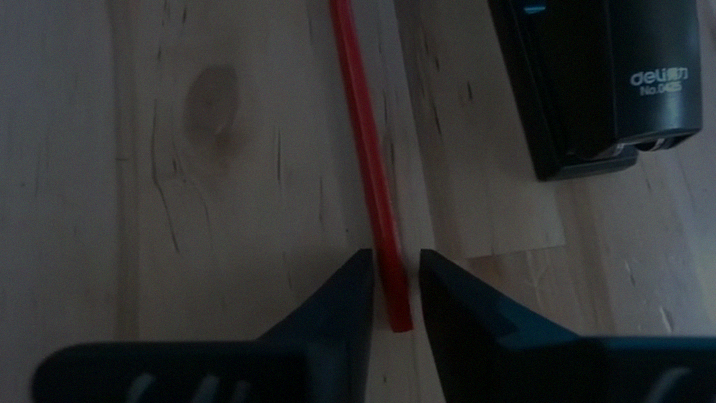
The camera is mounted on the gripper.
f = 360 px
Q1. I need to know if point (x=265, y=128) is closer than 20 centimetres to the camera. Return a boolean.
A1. True

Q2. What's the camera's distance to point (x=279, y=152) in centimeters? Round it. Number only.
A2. 11

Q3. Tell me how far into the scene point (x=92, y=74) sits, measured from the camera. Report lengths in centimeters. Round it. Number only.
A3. 11

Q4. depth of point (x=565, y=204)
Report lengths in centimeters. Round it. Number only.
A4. 12

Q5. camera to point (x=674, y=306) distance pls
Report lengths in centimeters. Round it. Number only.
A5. 11

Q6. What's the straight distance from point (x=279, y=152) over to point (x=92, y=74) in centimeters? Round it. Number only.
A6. 6

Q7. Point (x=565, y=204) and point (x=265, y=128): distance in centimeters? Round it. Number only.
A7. 10

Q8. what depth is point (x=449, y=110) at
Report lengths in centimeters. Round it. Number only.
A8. 12

